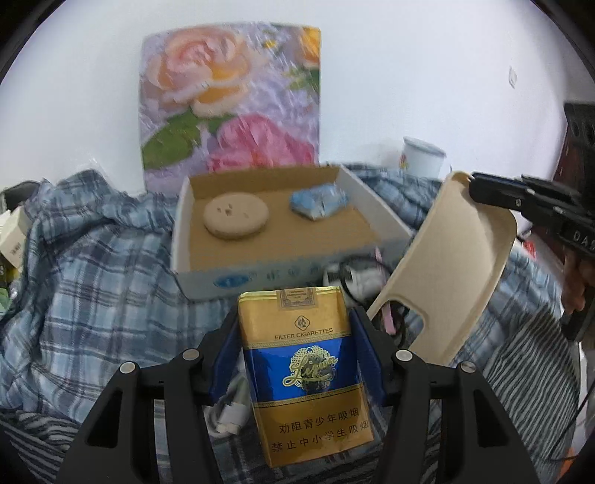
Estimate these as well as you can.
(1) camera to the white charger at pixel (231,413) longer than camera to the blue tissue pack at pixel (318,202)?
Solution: nope
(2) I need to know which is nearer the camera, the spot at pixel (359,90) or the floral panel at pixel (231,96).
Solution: the floral panel at pixel (231,96)
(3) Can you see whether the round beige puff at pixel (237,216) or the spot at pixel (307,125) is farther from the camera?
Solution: the spot at pixel (307,125)
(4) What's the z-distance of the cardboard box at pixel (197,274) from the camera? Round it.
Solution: roughly 17 cm
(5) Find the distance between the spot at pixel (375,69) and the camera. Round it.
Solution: roughly 36 cm
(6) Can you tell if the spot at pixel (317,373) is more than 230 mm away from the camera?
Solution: nope
